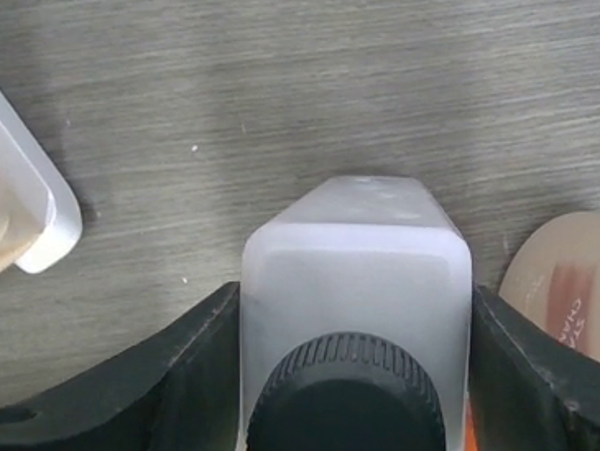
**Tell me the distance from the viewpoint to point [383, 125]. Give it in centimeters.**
27.9 centimeters.

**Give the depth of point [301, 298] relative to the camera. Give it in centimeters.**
12.7 centimeters.

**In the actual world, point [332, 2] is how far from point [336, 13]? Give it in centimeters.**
0.5 centimeters.

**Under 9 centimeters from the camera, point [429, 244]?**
Nope.

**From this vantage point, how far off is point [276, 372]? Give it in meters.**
0.114 meters.

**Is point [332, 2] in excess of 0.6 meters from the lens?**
Nope.

